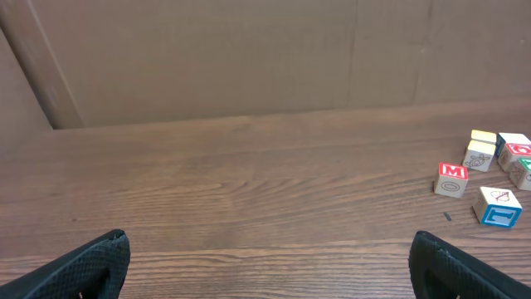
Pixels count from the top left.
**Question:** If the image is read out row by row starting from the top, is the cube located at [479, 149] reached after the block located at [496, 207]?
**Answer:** No.

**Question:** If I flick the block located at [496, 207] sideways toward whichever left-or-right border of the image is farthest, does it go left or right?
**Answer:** Left.

